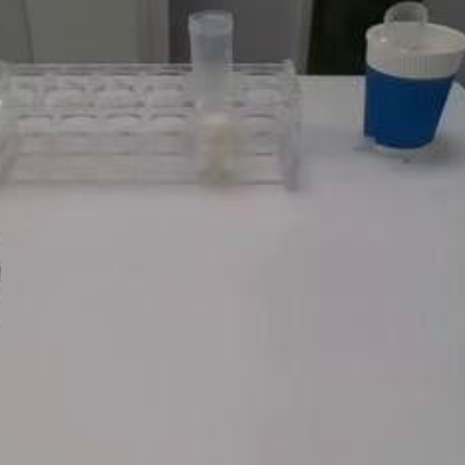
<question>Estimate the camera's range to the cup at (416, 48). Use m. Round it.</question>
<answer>0.50 meters</answer>
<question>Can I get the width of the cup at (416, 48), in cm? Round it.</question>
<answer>7 centimeters</answer>
